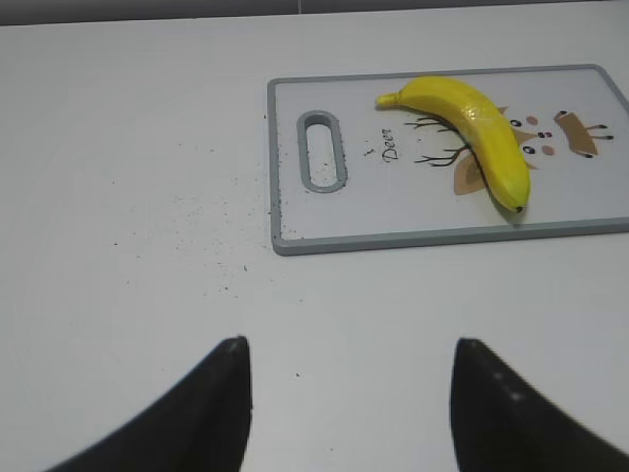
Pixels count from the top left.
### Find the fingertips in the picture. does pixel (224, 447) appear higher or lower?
lower

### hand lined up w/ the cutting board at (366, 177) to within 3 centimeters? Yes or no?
no

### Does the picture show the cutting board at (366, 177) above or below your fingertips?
above

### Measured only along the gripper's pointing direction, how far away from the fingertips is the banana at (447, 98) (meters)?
~0.400 meters

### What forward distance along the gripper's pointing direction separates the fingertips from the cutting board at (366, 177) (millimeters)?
~351 millimeters

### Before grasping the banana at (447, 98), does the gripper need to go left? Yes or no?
no

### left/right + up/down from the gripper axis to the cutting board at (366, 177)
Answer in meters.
right 0.017 meters, then down 0.038 meters

